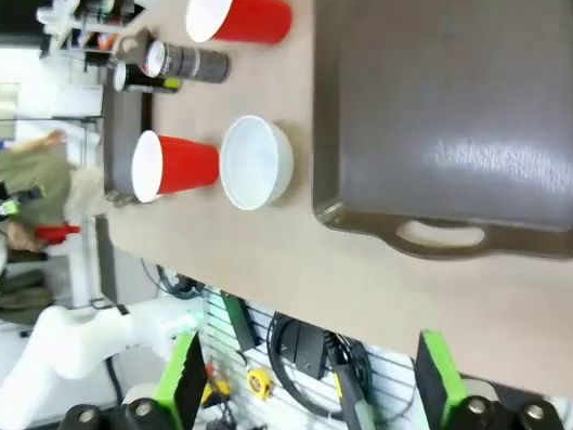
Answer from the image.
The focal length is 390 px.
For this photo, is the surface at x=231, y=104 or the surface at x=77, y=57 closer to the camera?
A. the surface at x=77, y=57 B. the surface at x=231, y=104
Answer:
B
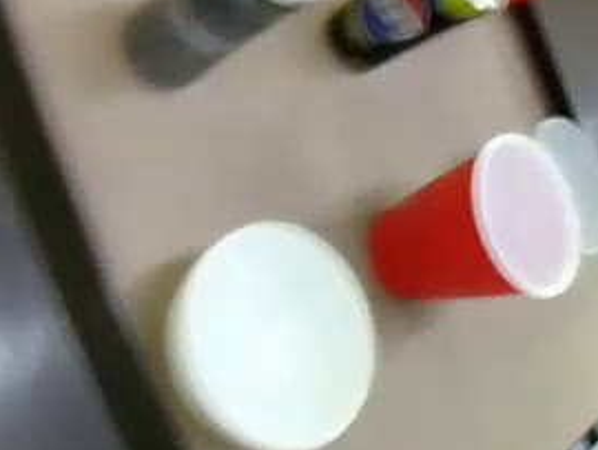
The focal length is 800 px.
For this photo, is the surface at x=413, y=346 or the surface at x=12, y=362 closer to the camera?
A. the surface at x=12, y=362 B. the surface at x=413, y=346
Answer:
A
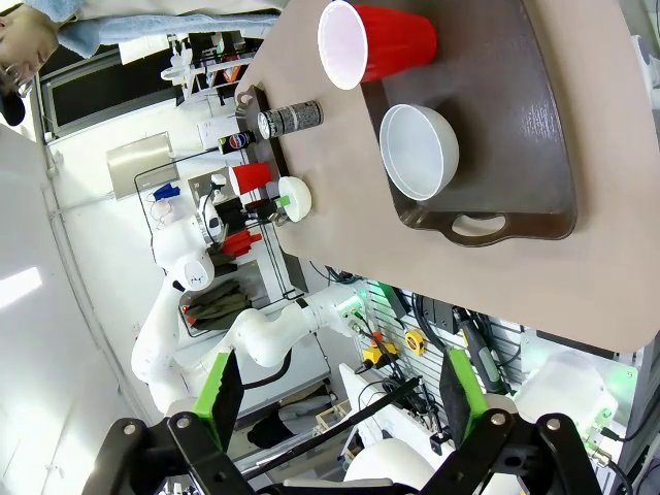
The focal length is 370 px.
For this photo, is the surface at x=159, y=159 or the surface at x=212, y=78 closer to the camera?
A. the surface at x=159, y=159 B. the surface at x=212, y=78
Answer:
B
